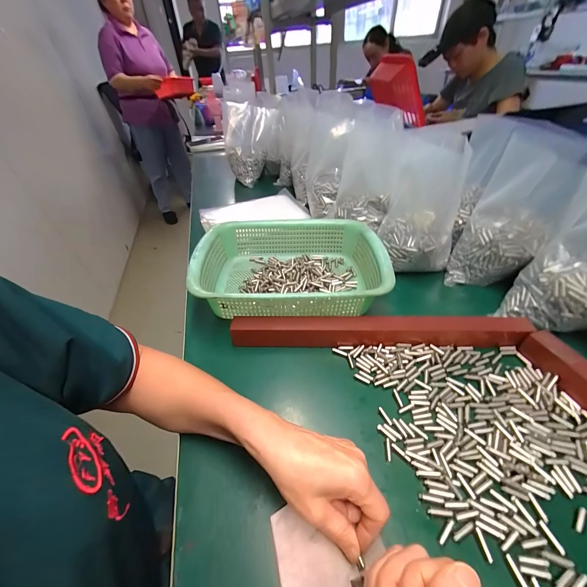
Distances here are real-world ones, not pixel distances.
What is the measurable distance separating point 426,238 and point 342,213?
165 millimetres

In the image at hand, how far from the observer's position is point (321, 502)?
20.6cm

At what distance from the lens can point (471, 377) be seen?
1.090ft

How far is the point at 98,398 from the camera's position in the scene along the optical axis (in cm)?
25.0

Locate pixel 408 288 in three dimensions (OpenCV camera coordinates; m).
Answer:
(0.212, -0.010, 0.491)

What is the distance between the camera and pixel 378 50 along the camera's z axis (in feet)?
6.12

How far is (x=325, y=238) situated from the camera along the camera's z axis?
52.1 cm

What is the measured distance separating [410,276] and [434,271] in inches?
1.66

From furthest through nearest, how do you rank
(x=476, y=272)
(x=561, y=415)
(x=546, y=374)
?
(x=476, y=272) > (x=546, y=374) > (x=561, y=415)

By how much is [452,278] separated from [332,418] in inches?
13.09

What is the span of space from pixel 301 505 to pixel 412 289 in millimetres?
396

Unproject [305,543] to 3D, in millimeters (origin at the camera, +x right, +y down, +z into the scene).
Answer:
(10, 210, 223)

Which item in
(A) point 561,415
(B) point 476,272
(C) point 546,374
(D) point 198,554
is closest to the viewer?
(D) point 198,554

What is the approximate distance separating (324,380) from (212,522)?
183 millimetres

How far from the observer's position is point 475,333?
0.36 metres

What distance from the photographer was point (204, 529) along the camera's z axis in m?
0.23

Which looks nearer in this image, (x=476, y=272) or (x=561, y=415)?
(x=561, y=415)

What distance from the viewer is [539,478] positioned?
0.813 ft

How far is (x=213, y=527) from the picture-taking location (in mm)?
233

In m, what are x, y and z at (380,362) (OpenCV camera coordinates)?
(0.115, 0.091, 0.351)

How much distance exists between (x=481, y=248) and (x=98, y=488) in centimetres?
53.7

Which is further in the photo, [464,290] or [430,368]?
[464,290]
